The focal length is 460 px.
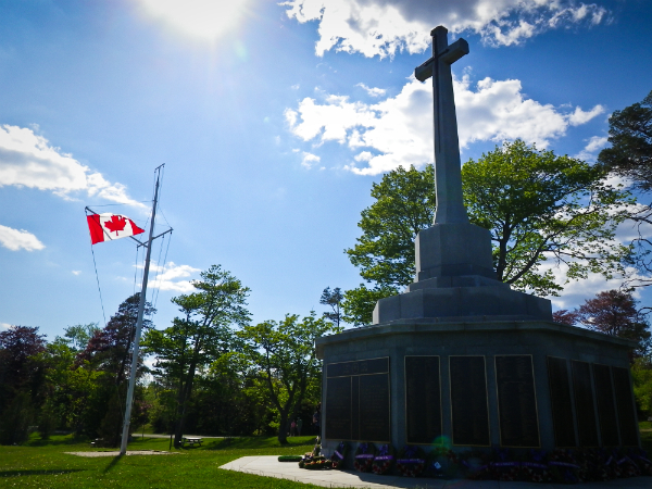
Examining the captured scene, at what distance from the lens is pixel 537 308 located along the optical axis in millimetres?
12992

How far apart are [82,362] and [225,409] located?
690 inches

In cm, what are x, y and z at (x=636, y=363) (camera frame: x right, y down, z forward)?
(2780, 1066, 4128)

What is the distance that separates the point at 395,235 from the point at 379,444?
55.6ft

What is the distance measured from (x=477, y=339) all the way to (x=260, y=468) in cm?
678

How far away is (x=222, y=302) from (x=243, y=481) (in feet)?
97.4

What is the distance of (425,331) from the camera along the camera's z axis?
11844mm

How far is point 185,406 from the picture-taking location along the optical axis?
117 feet

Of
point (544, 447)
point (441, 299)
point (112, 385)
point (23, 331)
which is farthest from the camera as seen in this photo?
point (23, 331)

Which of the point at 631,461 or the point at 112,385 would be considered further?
the point at 112,385

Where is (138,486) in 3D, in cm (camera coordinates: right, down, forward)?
(-393, 507, 966)

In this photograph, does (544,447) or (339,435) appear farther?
(339,435)

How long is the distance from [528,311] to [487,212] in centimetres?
1415

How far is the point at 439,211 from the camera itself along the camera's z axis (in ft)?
48.6

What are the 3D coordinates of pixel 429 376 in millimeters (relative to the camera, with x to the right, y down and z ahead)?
(2619, 3331, 11625)

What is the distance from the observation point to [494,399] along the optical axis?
11023 mm

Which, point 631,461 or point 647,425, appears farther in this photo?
point 647,425

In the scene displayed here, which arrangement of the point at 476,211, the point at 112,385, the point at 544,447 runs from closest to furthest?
the point at 544,447
the point at 476,211
the point at 112,385

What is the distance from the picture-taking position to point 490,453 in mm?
10523

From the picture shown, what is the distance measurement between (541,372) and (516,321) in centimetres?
130

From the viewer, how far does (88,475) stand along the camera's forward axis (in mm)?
11695

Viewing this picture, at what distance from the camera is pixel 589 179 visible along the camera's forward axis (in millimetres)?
24125

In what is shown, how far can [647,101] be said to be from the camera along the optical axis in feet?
74.7
